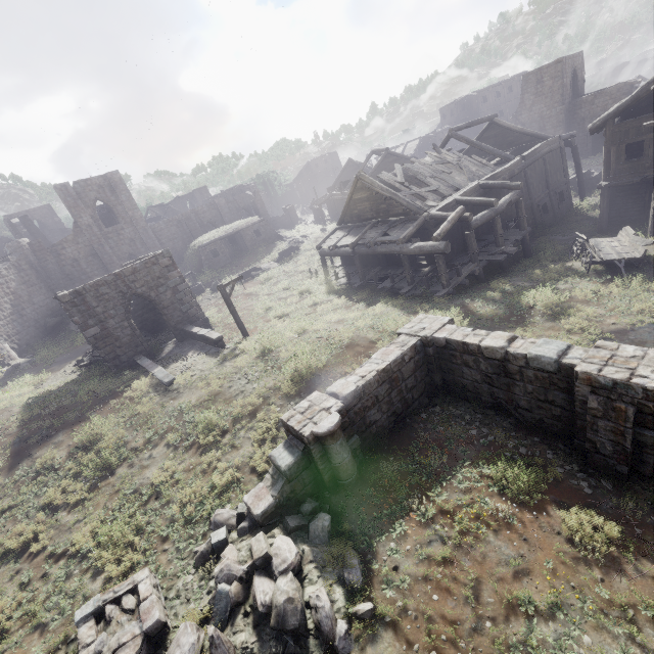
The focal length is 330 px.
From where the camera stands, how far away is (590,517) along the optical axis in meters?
6.29

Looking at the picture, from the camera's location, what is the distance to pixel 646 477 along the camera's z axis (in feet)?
22.2

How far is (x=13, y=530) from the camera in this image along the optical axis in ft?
31.7

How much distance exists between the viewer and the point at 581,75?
1518 inches

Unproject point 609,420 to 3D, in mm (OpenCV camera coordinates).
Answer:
(5670, 1876, 6562)

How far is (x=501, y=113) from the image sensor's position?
184 feet

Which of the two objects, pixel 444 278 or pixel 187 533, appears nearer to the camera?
pixel 187 533

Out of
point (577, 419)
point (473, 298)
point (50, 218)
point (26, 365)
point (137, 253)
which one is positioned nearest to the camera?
point (577, 419)

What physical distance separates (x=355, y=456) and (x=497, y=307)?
32.0 feet

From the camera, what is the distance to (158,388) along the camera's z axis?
14.6m

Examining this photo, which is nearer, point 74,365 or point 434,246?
point 434,246

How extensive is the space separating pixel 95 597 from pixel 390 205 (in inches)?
809

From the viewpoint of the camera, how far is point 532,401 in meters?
8.30

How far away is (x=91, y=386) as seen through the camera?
1548cm

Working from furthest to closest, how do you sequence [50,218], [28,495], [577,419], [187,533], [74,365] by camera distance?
1. [50,218]
2. [74,365]
3. [28,495]
4. [187,533]
5. [577,419]

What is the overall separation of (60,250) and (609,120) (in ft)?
144

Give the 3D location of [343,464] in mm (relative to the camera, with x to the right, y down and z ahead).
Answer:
(423, 3448, 8203)

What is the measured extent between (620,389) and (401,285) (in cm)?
1351

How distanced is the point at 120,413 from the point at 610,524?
15.6m

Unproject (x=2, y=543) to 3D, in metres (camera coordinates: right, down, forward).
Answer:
(-9.49, 6.32, 9.56)

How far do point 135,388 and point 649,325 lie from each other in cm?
2020

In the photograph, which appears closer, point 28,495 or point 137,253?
point 28,495

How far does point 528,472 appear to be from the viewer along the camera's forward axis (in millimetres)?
7629
